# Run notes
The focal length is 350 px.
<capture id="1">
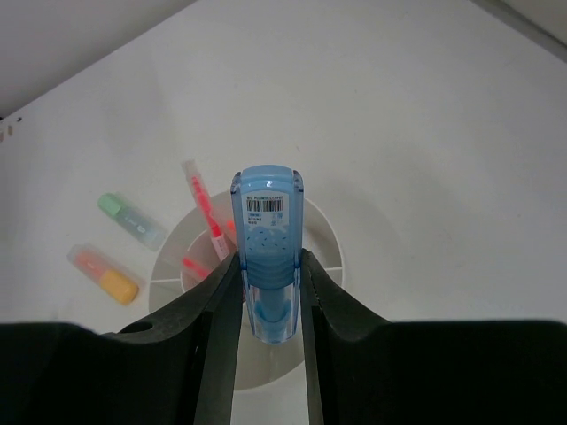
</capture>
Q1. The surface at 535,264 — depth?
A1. Roughly 0.276 m from the viewpoint.

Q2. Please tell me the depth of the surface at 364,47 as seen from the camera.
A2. Around 0.433 m.

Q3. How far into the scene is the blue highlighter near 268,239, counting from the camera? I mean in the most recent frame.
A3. Close to 0.129 m.

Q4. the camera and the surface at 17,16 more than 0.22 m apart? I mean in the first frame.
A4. Yes

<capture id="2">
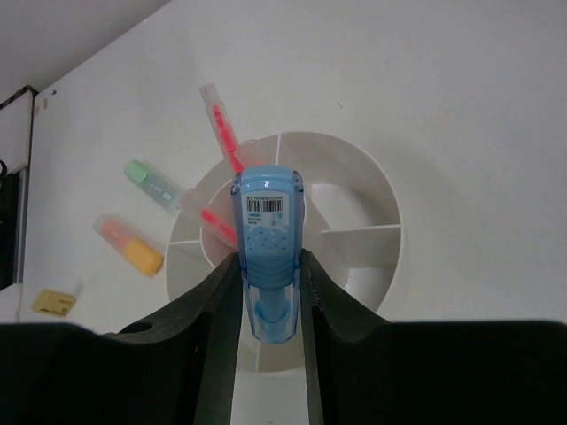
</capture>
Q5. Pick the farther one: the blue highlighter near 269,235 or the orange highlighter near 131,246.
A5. It's the orange highlighter.

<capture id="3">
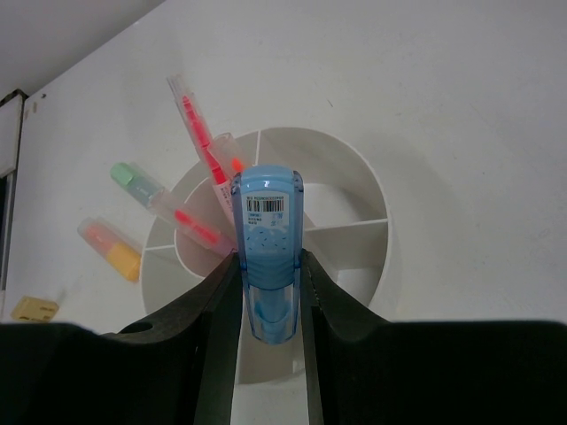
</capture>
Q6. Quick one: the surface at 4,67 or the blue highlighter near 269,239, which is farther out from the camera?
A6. Looks like the surface at 4,67.

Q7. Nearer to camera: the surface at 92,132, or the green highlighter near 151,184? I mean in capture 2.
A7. The green highlighter near 151,184 is closer to the camera.

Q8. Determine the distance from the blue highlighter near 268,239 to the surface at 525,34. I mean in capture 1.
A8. It comes to 0.415 m.

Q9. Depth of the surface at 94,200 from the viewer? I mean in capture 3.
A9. 0.410 m, roughly.

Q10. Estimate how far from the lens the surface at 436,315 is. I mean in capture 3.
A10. 0.223 m, roughly.

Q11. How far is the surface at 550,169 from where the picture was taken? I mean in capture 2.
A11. Somewhere near 0.247 m.

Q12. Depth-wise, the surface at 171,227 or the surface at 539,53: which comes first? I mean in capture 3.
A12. Looks like the surface at 171,227.

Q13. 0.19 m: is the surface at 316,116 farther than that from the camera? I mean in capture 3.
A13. Yes

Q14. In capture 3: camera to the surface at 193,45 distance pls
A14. I'd estimate 0.471 m.

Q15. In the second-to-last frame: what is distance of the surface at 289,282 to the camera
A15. Its depth is about 0.141 m.

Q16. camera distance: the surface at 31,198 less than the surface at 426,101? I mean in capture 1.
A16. No

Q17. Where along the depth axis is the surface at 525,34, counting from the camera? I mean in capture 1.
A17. The camera is 0.374 m from the surface at 525,34.

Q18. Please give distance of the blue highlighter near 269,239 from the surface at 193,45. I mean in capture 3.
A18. roughly 0.433 m

